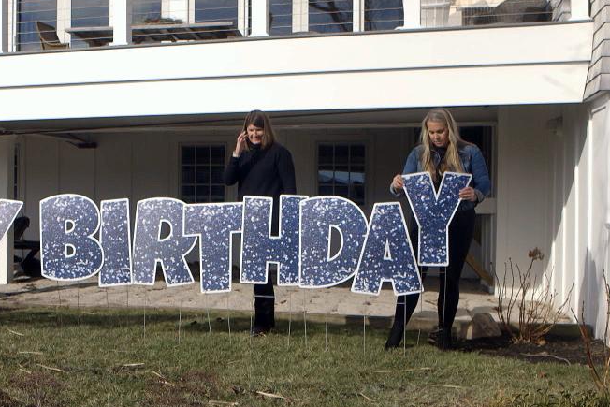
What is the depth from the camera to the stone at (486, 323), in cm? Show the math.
Edge pixels: (467, 331), (501, 332)
Real span parallel to the image plane: about 28.7 cm
Apparent span = sqrt((501 - 467)^2 + (332 - 331)^2) = 34 px
Focal length: about 940 px
Distance = focal length * real span / apparent span = 940 * 28.7 / 34 = 793.5 cm
